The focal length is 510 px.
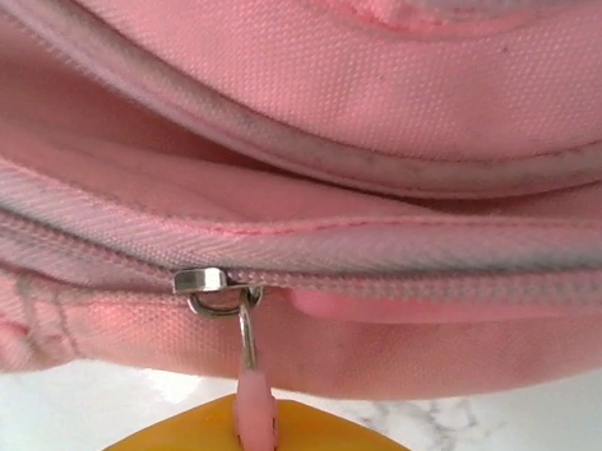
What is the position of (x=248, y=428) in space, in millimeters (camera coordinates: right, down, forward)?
(-8, 30, 74)

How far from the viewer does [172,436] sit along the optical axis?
7.3 cm

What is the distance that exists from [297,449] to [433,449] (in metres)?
0.090

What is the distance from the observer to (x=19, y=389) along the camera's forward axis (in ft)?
0.519

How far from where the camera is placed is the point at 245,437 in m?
0.073

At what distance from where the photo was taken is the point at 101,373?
6.05 inches

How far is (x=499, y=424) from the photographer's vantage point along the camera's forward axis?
0.143 meters

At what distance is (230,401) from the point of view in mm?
84

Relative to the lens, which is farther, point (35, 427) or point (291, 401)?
point (35, 427)

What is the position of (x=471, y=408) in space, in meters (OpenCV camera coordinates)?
(0.047, 0.051, 0.143)

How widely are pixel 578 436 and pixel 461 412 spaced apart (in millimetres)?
31

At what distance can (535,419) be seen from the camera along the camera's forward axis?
0.464ft

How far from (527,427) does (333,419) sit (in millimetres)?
88

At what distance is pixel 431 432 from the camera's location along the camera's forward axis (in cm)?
14.5

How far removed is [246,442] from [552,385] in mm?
102

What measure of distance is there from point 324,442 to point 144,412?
10.1 cm

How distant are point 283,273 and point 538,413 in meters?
0.099

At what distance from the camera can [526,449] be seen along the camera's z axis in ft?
0.470

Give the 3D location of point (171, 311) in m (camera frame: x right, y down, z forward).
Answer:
(-0.024, 0.016, 0.090)
